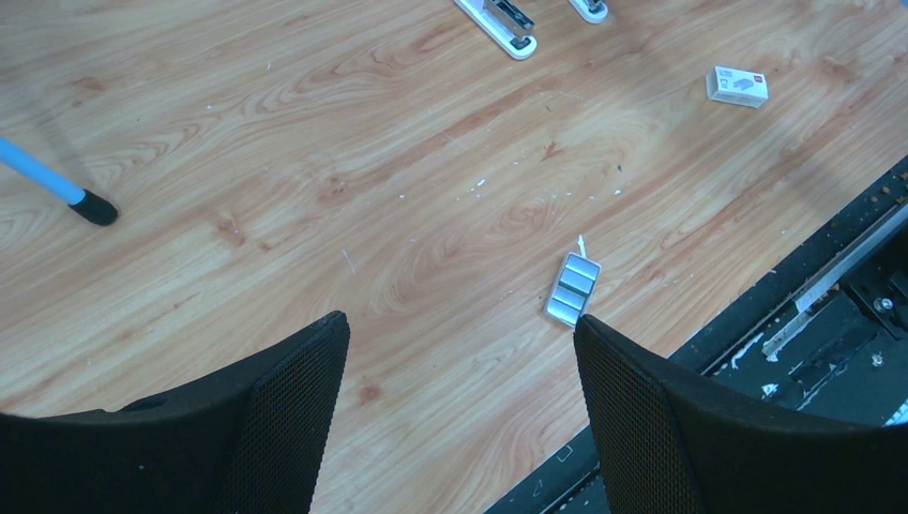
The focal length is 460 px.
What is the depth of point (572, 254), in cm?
38.3
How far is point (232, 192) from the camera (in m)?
0.374
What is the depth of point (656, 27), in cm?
48.9
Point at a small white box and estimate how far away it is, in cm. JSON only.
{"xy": [736, 86], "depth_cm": 45.6}
